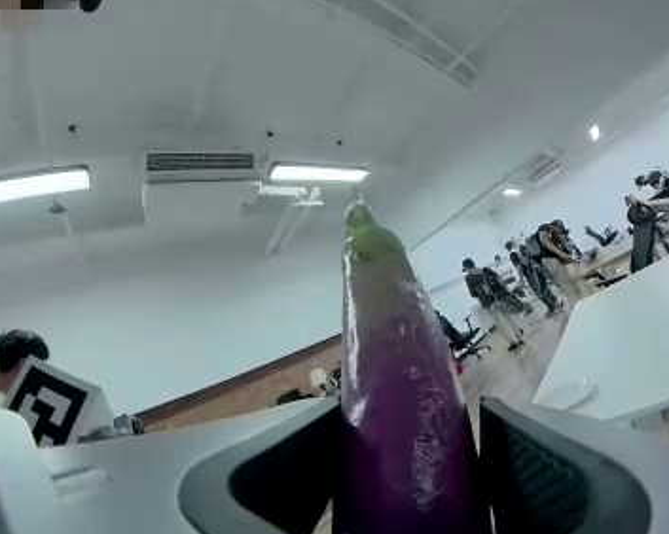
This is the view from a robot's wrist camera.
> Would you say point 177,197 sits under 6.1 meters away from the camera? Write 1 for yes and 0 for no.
1
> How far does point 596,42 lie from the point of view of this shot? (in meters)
Roughly 1.69 meters.
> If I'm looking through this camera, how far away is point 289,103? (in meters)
Roughly 2.72 meters.
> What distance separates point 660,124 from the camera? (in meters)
Roughly 3.17 meters.
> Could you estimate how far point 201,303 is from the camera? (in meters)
Roughly 3.45 meters.
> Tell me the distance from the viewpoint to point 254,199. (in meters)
Roughly 2.87 meters.
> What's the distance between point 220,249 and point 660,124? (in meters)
Roughly 8.76 meters.
